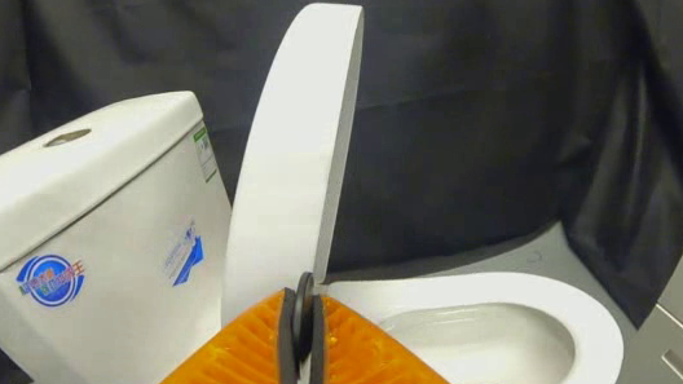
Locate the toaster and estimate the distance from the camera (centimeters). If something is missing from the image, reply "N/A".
N/A
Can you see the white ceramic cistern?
yep
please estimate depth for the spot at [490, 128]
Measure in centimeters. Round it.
111 cm
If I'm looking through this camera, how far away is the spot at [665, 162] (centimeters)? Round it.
95 cm
